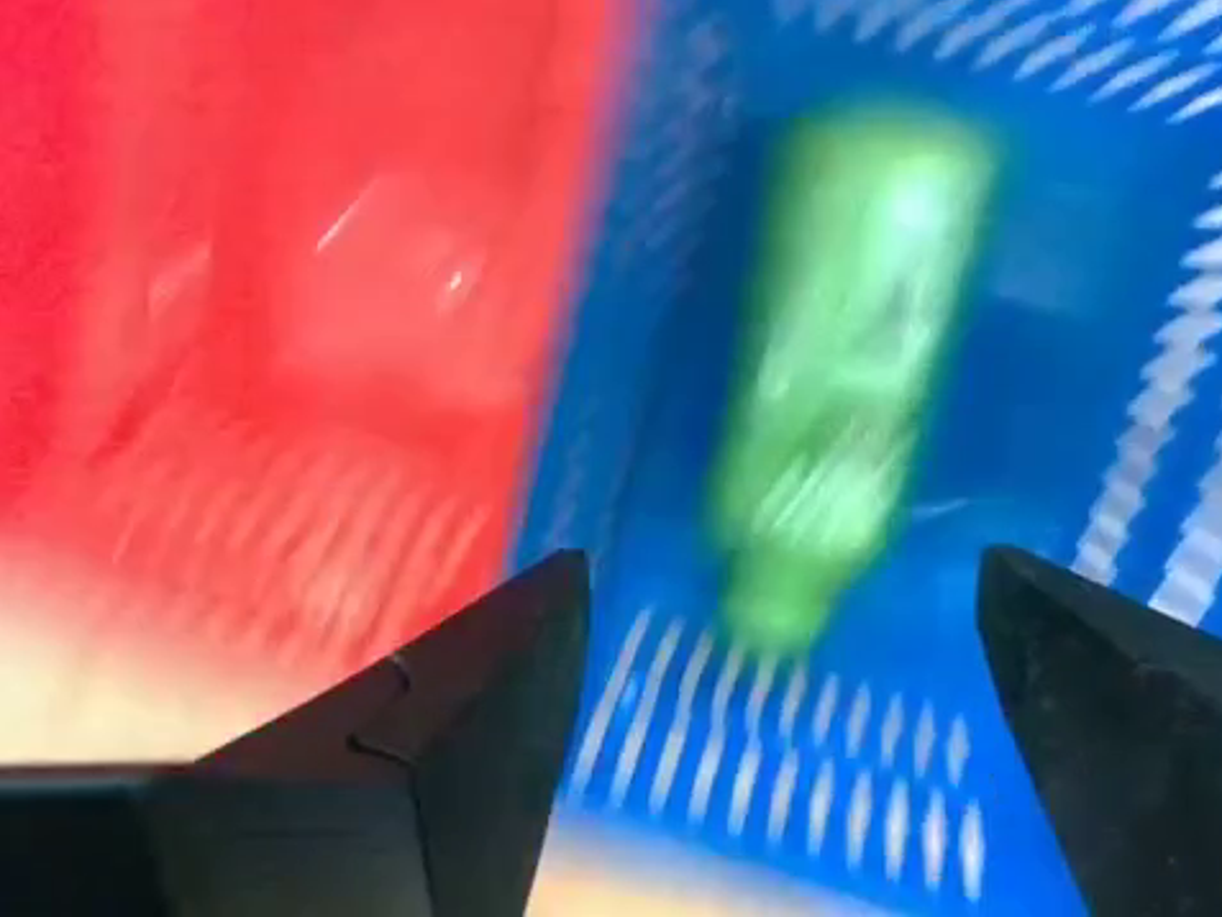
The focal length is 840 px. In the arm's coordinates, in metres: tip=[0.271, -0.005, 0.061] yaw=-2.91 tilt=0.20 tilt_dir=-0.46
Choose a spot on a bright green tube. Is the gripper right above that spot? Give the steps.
Bright green tube: at (844, 380)
Where the gripper would land: (817, 501)
Error right in the image: about 0.004 m
Error up in the image: about 0.022 m
Image right, in the arm's axes = (cos(yaw), sin(yaw)) = (cos(-2.91), sin(-2.91)) = (-0.973, -0.230)
Image up, in the arm's axes = (-sin(yaw), cos(yaw)) = (0.230, -0.973)
Move = error right * image right + error up * image up = 0.004 * (-0.973, -0.230) + 0.022 * (0.230, -0.973) = (0.001, -0.022) m
New position = tip + move = (0.271, -0.005) + (0.001, -0.022) = (0.272, -0.027) m
Distance to move = sqrt(0.001^2 + (-0.022)^2) = 0.022 m
Lined up (within 0.02 m)? 0.022 >= 0.02, so no
